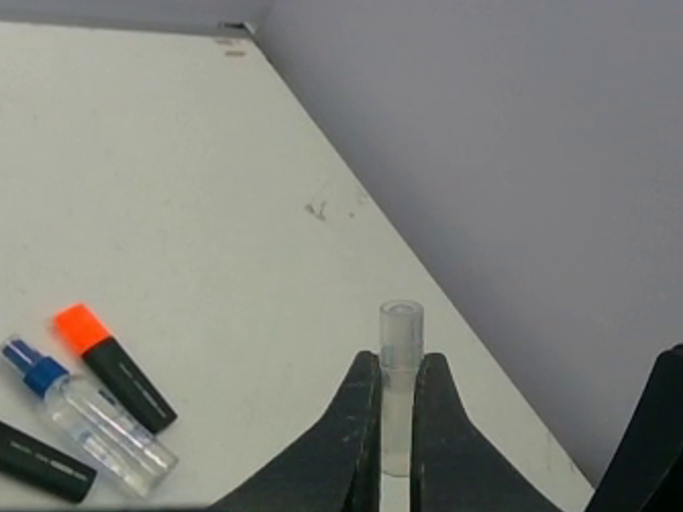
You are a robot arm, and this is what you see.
Input: Estimate the distance from the camera to pixel (45, 286). Answer in inches. Number only.
Output: 23.1
Input: Report the depth value at pixel (414, 368). Answer in inches. Number only.
Output: 5.5
Input: What distance is pixel (3, 253) from the camera at in inches? Number only.
Output: 23.1
Input: For this image, determine the depth of pixel (158, 105). Answer in inches. Number only.
Output: 31.2
Input: What depth would a depth sensor at the camera report for pixel (68, 317) in inches? Number only.
Output: 22.3
Input: Estimate depth: pixel (545, 60). Answer in inches. Number only.
Output: 31.2
Input: Would pixel (374, 92) be more than 60 inches from the camera in this shot? (yes/no)
Output: no
Input: How far off is pixel (414, 368) from pixel (158, 105) in inches? Number only.
Output: 27.5
